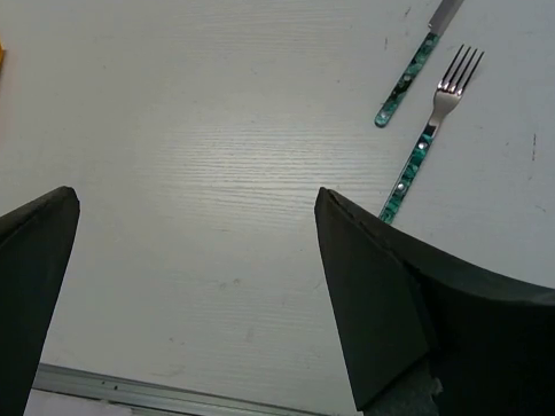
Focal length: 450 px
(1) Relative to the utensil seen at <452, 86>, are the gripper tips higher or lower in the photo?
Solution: Lower.
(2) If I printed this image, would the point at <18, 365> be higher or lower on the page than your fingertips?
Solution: Lower.
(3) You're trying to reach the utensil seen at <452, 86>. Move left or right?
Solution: Right.
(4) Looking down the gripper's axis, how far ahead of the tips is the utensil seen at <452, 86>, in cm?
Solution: 25 cm.
